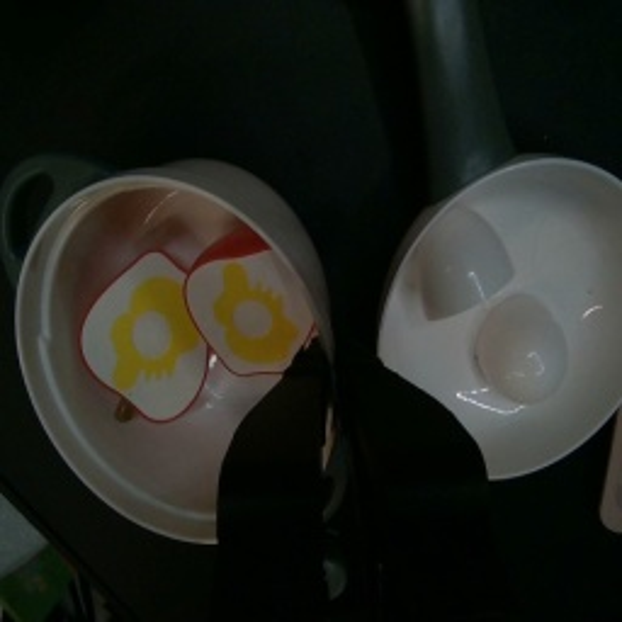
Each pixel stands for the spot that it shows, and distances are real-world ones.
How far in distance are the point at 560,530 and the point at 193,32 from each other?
281 millimetres

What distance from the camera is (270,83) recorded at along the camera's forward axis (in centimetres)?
16.6

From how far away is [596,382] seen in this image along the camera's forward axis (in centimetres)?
17.7

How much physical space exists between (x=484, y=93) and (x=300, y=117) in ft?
0.248

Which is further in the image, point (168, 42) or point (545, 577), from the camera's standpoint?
point (545, 577)

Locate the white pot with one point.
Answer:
(166, 341)

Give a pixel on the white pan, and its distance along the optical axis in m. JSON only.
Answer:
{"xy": [523, 292], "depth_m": 0.178}

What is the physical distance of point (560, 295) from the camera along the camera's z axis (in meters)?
0.175

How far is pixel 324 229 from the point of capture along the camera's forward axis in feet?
0.596

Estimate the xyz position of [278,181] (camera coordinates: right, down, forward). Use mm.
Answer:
(-15, -45, 176)

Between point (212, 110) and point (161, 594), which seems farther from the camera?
point (161, 594)

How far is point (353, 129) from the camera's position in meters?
0.169

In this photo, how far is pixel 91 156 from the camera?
0.178 meters

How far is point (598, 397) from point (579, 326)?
0.026m

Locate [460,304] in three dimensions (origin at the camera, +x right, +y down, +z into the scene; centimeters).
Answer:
(6.2, -0.2, 15.8)

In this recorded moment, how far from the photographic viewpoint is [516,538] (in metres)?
0.228

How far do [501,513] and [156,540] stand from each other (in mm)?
213

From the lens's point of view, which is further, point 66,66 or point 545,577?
point 545,577

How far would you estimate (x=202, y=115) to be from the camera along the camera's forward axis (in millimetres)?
170
